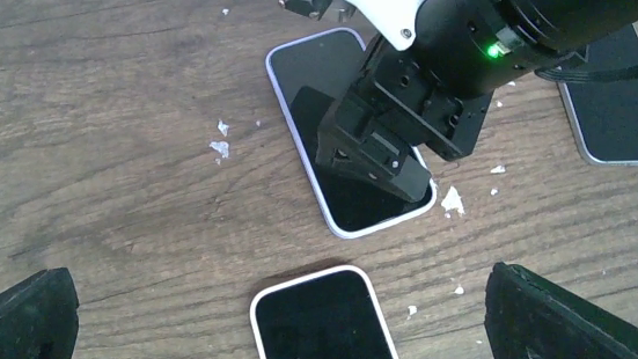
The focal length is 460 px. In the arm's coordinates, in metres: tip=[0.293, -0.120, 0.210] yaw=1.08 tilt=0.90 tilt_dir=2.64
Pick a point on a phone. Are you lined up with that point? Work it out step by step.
Phone: at (323, 339)
Going straight down, the gripper lands at: (279, 335)
Offset right in the picture ≈ 0.026 m
Offset up in the picture ≈ -0.003 m
Picture right, in the arm's axes = (cos(yaw), sin(yaw)) = (cos(1.08), sin(1.08)) = (0.471, 0.882)
Picture up, in the arm's axes = (-sin(yaw), cos(yaw)) = (-0.882, 0.471)
Move = offset right × picture right + offset up × picture up = 0.026 × (0.471, 0.882) + (-0.003) × (-0.882, 0.471) = (0.015, 0.022) m
Target = tip + move = (0.293, -0.120) + (0.015, 0.022) = (0.308, -0.098) m
Length of the move = √(0.015² + 0.022²) = 0.027 m
Lined up (within 0.02 m)? 0.027 ≥ 0.02, so no
